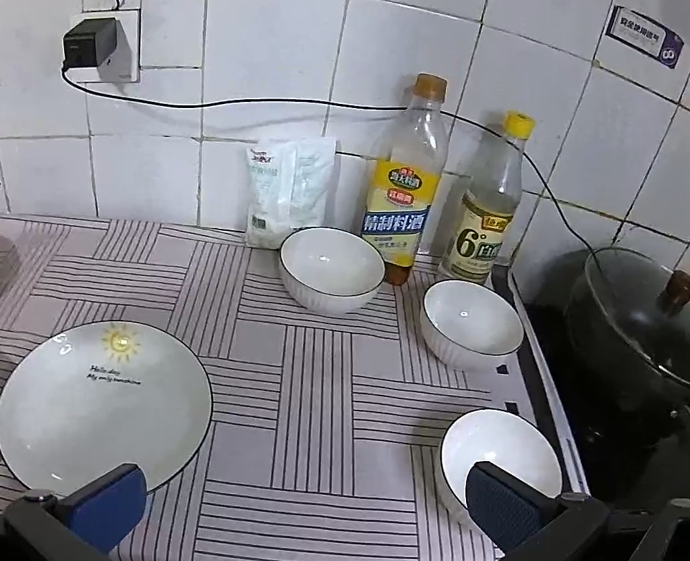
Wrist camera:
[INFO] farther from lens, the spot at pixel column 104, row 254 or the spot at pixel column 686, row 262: The spot at pixel column 686, row 262.
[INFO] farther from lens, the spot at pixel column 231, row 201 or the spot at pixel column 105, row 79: The spot at pixel column 231, row 201.
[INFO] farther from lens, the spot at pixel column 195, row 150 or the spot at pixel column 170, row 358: The spot at pixel column 195, row 150.
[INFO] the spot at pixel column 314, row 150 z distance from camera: 59 cm.
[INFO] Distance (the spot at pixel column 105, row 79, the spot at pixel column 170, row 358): 35 cm.
